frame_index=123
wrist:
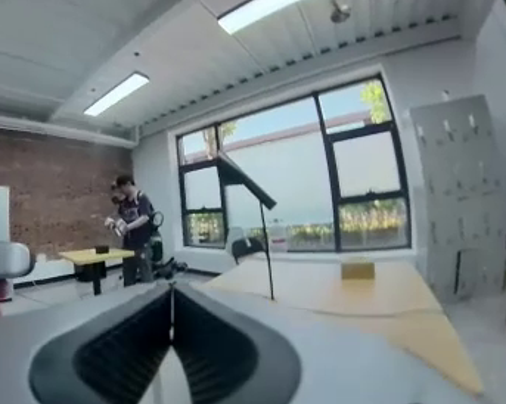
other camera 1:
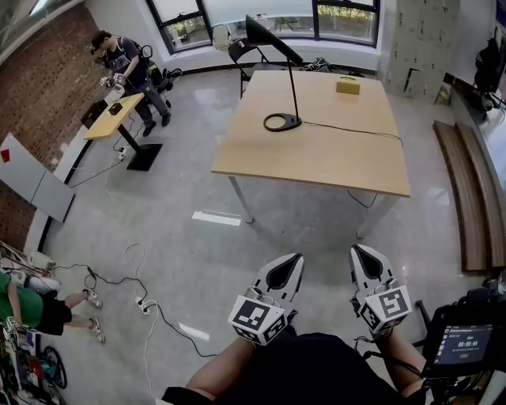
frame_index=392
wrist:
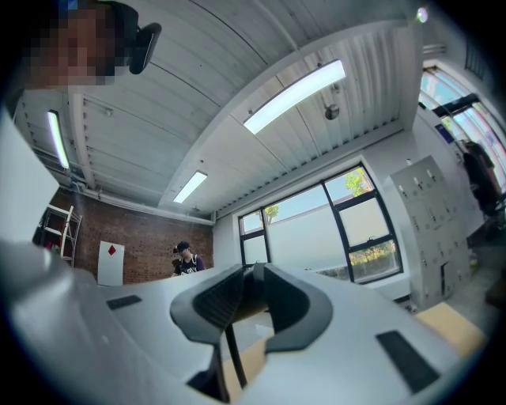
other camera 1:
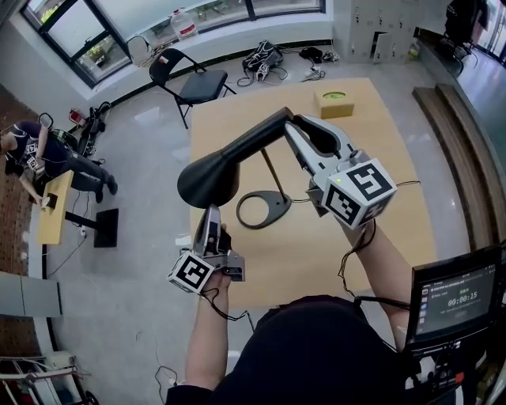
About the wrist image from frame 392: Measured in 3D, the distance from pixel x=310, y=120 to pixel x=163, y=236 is 4.1 metres.
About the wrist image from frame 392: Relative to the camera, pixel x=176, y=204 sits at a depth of 3.1 metres.
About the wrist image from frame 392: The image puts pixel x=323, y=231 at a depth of 2.1 metres.
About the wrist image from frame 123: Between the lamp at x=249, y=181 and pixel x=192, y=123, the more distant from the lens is pixel x=192, y=123.
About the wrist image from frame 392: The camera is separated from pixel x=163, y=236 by 2.7 metres.
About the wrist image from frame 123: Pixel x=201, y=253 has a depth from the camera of 3.6 metres.
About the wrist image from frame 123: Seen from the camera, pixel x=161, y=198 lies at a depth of 3.9 metres.
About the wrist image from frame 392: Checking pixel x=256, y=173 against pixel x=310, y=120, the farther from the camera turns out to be pixel x=256, y=173.
